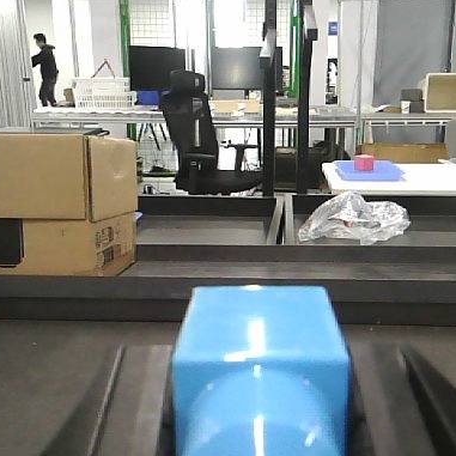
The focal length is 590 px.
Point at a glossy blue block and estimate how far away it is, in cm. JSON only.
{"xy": [261, 363], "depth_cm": 9.1}
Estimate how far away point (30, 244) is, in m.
0.983
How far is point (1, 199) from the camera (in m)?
0.958
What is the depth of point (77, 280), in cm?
96.1
